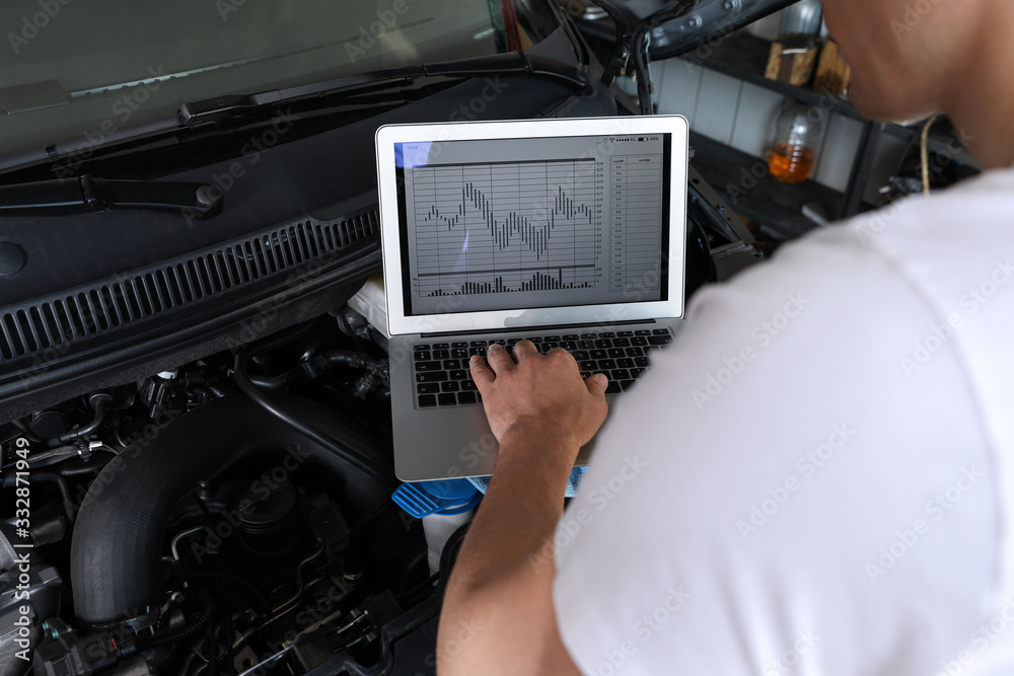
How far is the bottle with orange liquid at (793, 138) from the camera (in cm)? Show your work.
Endpoints: (806, 104), (785, 182)
Real span ~ 30.3 cm
Span in the image = sqrt((806 - 785)**2 + (182 - 104)**2) = 81 px
Focal length ~ 750 px
Depth = focal length * real span / span in the image = 750 * 30.3 / 81 = 280.6 cm
